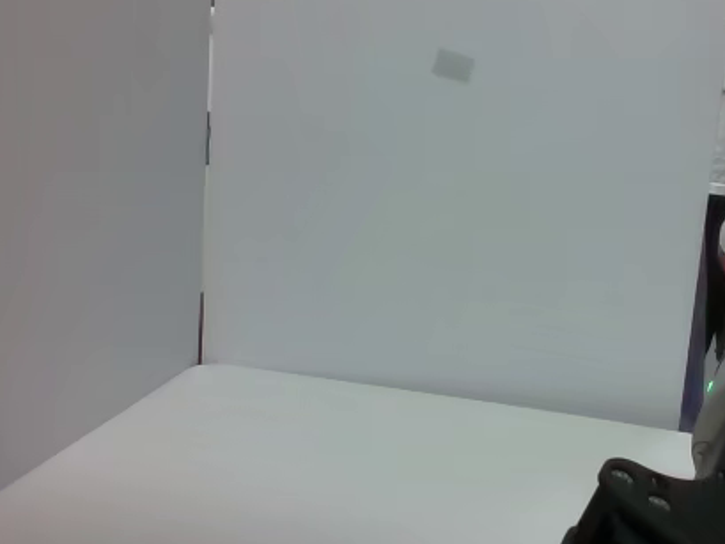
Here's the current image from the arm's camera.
Estimate how far the spot at pixel (626,156) lies from the spot at pixel (162,295) in the physical scene. I need it in inches. Digits only.
Answer: 14.7
Tell me the distance between the spot at pixel (87,424) and the spot at pixel (367,536). I need it in inches. Digits only.
Answer: 9.1
Would you say the spot at pixel (151,373) sits under 23 inches away from the camera?
Answer: Nope.
